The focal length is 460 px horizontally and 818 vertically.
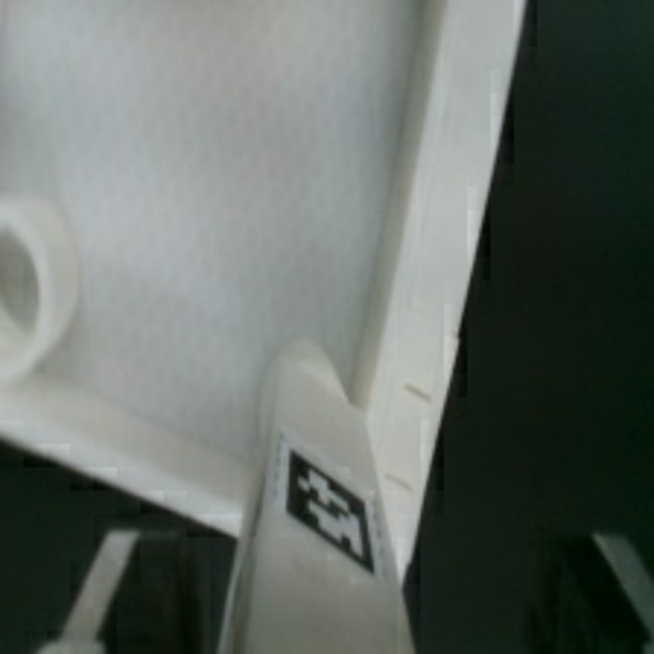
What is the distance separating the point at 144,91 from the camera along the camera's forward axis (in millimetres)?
166

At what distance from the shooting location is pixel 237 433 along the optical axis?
186 mm

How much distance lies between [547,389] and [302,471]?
0.483ft

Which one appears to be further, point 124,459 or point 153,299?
point 153,299

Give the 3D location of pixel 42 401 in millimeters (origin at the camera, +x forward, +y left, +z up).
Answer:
(155, 97, -15)

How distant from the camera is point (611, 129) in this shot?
0.203 meters

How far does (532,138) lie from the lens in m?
0.197

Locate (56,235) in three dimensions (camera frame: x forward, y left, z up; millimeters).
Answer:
(155, 92, 16)

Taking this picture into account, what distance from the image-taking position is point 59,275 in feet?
0.496

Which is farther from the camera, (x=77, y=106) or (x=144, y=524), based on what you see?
(x=144, y=524)

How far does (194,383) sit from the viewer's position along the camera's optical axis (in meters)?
0.181

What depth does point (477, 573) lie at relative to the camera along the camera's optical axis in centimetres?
21.6

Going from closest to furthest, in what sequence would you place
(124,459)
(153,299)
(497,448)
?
(124,459), (153,299), (497,448)

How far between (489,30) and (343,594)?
0.123 m

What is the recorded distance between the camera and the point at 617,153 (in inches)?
8.06

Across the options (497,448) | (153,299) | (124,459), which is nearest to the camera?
(124,459)

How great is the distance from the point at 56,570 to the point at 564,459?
22.2 centimetres

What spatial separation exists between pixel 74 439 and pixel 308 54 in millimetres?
111

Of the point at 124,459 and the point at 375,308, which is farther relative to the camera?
the point at 375,308

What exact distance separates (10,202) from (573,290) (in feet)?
0.718

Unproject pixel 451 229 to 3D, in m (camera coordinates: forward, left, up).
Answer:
(0.166, -0.043, 0.019)

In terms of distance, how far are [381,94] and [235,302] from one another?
73 mm

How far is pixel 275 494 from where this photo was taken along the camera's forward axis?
9.8cm
